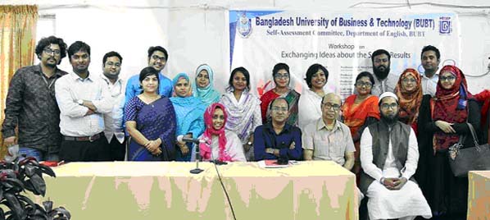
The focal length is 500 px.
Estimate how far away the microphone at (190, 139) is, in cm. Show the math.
Opposite edges: (176, 138), (206, 140)
Physical span across the line of sight ≈ 18.0 cm
Span in pixels = √((206 - 176)² + (140 - 138)²) = 30 px
Depth = focal length × physical span / span in pixels = 500 × 18.0 / 30 = 300.0 cm
